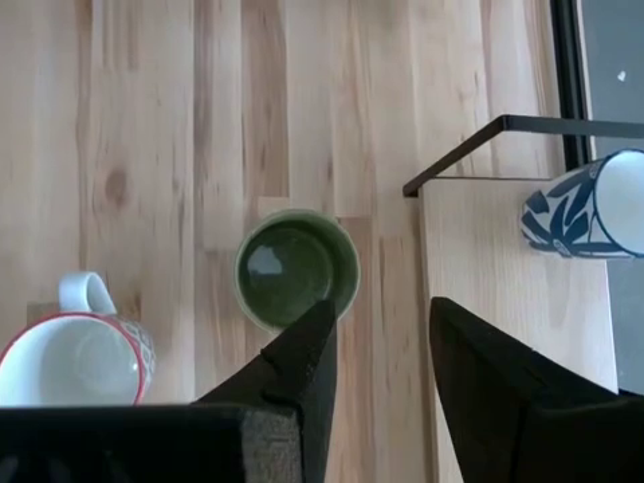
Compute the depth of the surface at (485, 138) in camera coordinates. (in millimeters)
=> around 292 millimeters
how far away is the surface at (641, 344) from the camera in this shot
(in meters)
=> around 1.530 meters
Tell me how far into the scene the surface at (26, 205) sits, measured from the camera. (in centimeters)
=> around 37.7 centimeters
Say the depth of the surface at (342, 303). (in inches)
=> around 13.2 inches
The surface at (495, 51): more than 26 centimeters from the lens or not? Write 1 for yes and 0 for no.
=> 1
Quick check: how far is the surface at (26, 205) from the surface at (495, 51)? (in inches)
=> around 19.6 inches
